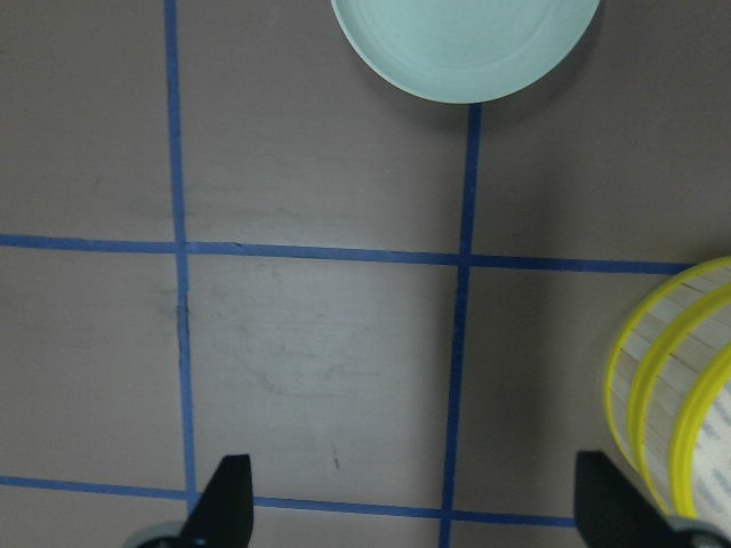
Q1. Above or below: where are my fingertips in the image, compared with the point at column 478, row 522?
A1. above

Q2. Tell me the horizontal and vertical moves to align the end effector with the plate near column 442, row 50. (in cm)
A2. 4.4 cm right, 20.3 cm up

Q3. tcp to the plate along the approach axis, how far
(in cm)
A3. 26.7 cm

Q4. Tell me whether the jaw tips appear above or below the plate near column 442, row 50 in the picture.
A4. below

